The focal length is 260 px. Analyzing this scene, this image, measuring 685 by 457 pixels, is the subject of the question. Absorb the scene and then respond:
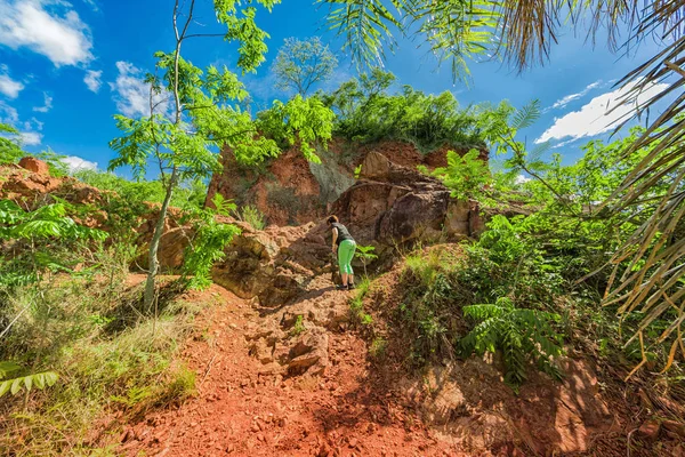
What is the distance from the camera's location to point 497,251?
400cm

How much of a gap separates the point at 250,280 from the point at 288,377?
8.85 feet

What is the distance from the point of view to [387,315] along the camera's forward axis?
390 cm

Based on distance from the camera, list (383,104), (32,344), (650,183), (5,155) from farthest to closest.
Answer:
(383,104), (5,155), (32,344), (650,183)

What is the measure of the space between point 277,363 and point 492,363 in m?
2.64

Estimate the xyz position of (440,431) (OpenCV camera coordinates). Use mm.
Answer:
(919, 1907, 2426)

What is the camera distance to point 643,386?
263 centimetres

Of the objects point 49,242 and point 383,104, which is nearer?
point 49,242

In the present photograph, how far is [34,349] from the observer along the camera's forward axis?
2867mm

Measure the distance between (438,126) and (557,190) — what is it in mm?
11418

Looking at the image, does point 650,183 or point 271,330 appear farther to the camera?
point 271,330

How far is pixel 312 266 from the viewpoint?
19.7 feet

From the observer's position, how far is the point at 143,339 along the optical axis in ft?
10.8

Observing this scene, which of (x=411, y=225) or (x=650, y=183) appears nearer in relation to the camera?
(x=650, y=183)

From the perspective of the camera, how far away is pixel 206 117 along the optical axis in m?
4.09

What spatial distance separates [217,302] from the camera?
4660mm

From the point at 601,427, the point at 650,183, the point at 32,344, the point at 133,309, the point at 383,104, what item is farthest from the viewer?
the point at 383,104

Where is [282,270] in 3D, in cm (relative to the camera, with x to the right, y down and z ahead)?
(-132, 92, 568)

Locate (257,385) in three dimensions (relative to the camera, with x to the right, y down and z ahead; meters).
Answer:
(-1.03, 1.91, 3.13)

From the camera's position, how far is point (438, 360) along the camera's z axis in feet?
10.1

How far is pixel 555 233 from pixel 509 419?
2099 mm

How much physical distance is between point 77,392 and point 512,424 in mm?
4327

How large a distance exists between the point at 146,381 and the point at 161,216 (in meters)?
2.33
